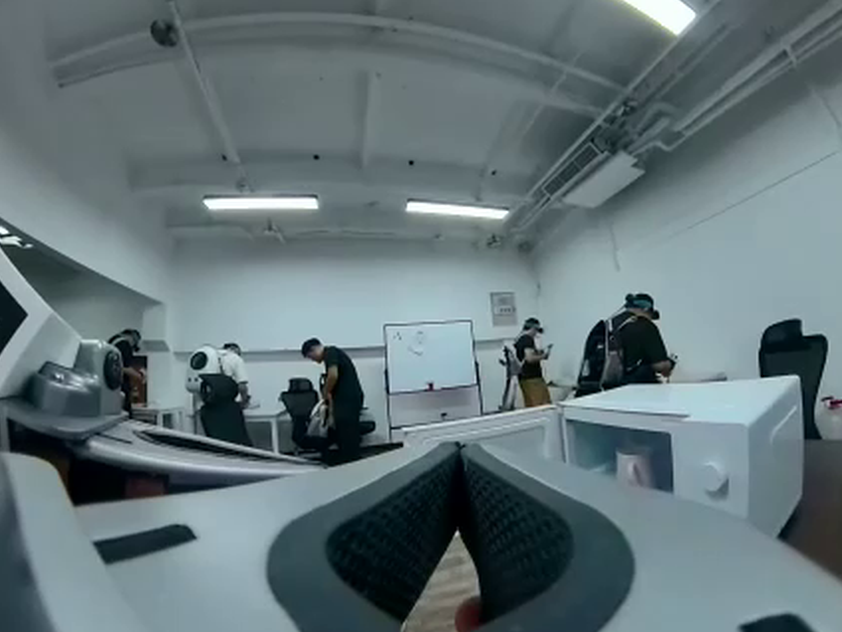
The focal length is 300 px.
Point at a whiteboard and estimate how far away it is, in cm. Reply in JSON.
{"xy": [427, 356], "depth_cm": 384.7}
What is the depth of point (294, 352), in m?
3.713
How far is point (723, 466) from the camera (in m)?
0.279
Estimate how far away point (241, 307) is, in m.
3.575
